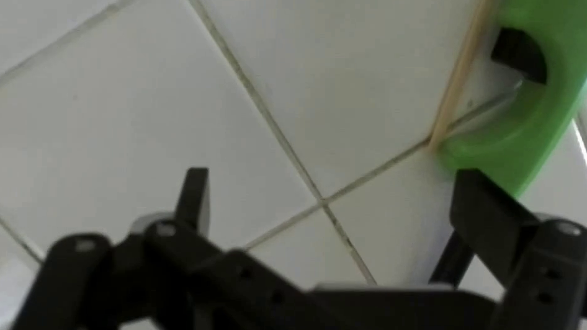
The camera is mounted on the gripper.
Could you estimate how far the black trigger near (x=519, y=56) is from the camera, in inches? 7 in
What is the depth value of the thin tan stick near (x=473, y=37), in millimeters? 179 mm
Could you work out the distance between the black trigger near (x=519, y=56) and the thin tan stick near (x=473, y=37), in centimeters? 2 cm
